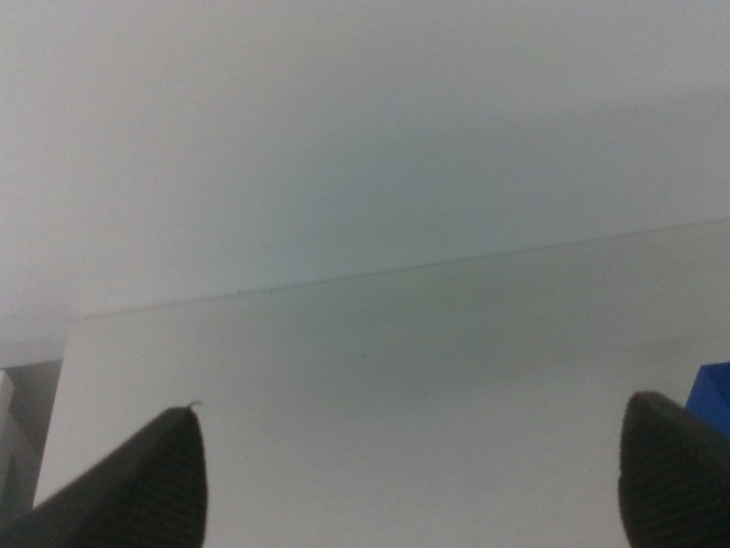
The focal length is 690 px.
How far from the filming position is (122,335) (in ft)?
2.357

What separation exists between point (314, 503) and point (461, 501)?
0.388ft

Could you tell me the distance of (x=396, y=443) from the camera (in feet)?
1.950

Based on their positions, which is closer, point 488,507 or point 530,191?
point 488,507

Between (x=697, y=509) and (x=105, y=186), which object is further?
(x=105, y=186)

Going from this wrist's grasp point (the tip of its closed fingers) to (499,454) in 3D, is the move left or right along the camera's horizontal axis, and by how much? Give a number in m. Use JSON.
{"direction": "right", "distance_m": 0.105}

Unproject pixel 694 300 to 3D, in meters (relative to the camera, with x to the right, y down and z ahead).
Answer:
(0.337, 0.027, 0.698)

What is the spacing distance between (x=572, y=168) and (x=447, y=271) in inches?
6.73

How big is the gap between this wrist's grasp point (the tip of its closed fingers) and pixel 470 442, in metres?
0.491

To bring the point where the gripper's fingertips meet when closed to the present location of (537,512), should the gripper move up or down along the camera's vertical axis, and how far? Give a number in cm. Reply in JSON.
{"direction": "down", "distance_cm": 15.5}

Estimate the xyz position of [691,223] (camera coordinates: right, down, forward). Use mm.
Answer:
(379, -59, 791)

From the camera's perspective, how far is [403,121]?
0.638m

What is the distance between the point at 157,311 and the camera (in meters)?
0.742

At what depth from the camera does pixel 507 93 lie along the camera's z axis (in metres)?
0.637

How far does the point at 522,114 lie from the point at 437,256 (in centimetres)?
18.3

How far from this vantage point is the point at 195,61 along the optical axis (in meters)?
0.568

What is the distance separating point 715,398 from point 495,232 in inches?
13.93

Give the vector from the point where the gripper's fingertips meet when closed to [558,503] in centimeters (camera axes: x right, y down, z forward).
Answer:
(14.5, 15.0, 42.1)

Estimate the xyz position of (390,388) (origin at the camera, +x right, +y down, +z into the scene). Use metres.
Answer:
(0.023, 0.107, 0.640)

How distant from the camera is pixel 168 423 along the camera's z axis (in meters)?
0.109

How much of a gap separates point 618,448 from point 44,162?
0.546 metres

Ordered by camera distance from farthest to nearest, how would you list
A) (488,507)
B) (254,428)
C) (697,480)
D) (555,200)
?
(555,200), (254,428), (488,507), (697,480)

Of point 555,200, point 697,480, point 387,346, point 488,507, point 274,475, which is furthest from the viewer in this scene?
point 555,200

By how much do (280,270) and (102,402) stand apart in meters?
0.214

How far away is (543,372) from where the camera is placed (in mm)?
642

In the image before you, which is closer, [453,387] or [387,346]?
[453,387]

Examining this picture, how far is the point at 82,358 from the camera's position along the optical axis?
0.699 m
